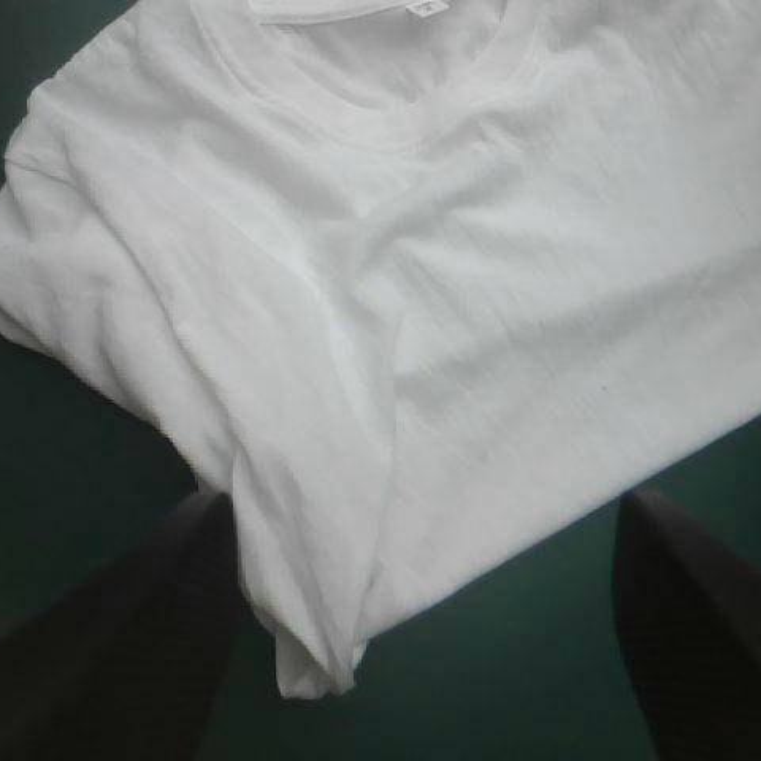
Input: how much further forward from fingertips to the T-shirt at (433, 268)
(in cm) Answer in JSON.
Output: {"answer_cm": 24.9}
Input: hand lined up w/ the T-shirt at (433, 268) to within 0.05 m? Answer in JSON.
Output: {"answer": true}
